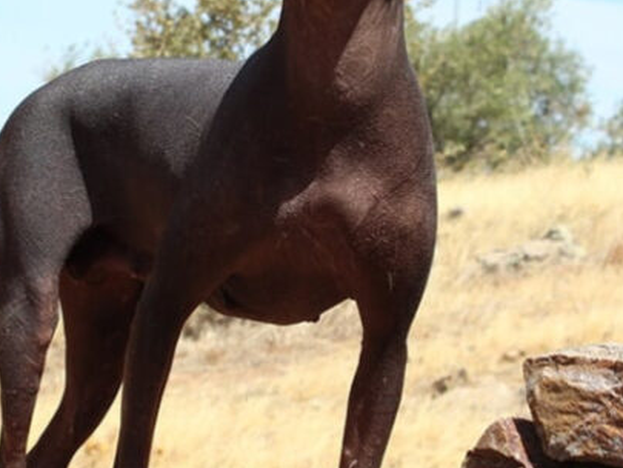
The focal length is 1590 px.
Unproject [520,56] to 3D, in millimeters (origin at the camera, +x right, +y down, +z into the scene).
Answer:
(3987, -3393, 30432)

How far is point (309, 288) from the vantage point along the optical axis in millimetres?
4504

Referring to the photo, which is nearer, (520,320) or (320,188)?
(320,188)

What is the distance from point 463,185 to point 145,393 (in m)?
14.3

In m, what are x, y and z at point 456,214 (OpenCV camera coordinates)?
(1.45, -0.20, 16.07)

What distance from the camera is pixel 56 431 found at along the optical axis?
5532 mm

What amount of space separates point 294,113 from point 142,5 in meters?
15.4

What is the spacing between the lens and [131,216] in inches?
200

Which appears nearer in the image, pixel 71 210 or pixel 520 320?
pixel 71 210

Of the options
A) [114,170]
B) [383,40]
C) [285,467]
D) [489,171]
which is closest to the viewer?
[383,40]

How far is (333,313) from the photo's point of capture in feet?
44.0

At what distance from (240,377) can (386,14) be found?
8344 millimetres

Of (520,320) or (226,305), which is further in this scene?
(520,320)

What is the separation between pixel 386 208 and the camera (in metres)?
4.30

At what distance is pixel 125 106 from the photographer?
506cm

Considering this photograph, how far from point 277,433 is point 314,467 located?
2.39ft

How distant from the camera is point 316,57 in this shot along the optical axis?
421 centimetres

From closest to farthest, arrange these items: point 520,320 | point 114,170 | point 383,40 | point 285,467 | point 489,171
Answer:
point 383,40, point 114,170, point 285,467, point 520,320, point 489,171

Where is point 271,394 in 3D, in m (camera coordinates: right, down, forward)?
(-0.29, 1.16, 11.55)

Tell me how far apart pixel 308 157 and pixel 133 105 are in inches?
38.7

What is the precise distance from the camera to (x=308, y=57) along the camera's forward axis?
4.22 meters

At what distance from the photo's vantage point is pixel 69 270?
5.29 m

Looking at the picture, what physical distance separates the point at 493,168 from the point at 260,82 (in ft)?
68.3
